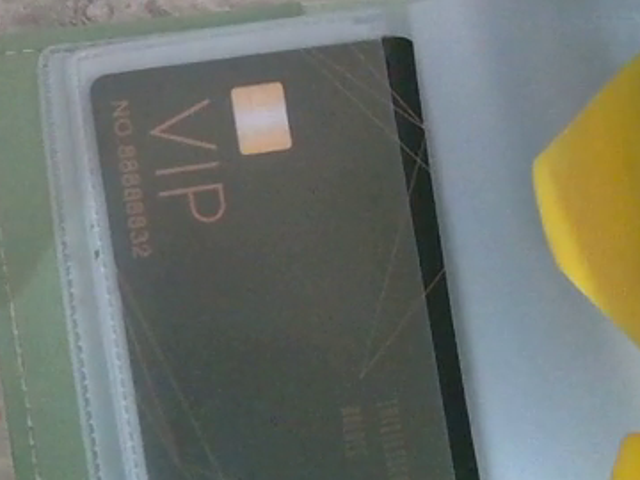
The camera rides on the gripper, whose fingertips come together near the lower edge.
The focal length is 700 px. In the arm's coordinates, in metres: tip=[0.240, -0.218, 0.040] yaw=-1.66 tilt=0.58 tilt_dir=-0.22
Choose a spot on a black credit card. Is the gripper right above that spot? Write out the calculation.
Black credit card: pixel (281, 335)
Spot straight below the gripper: (253, 447)
Gap right in the image ~ 0.004 m
Gap up in the image ~ 0.017 m
Image right, in the arm's axes = (cos(yaw), sin(yaw)) = (cos(-1.66), sin(-1.66)) = (-0.089, -0.996)
Image up, in the arm's axes = (-sin(yaw), cos(yaw)) = (0.996, -0.089)
Move = gap right * image right + gap up * image up = 0.004 * (-0.089, -0.996) + 0.017 * (0.996, -0.089) = (0.017, -0.005) m
Target = tip + move = (0.240, -0.218) + (0.017, -0.005) = (0.257, -0.223) m
Length of the move = sqrt(0.017**2 + (-0.005)**2) = 0.018 m
Lined up (within 0.02 m)? 0.018 < 0.02, so yes
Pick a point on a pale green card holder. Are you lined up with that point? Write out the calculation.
Pale green card holder: pixel (11, 317)
Spot straight below the gripper: (253, 447)
Gap right in the image ~ -0.040 m
Gap up in the image ~ 0.021 m
Image right, in the arm's axes = (cos(yaw), sin(yaw)) = (cos(-1.66), sin(-1.66)) = (-0.089, -0.996)
Image up, in the arm's axes = (-sin(yaw), cos(yaw)) = (0.996, -0.089)
Move = gap right * image right + gap up * image up = -0.040 * (-0.089, -0.996) + 0.021 * (0.996, -0.089) = (0.024, 0.038) m
Target = tip + move = (0.240, -0.218) + (0.024, 0.038) = (0.264, -0.180) m
Length of the move = sqrt(0.024**2 + 0.038**2) = 0.045 m
Lined up (within 0.02 m)? 0.045 >= 0.02, so no
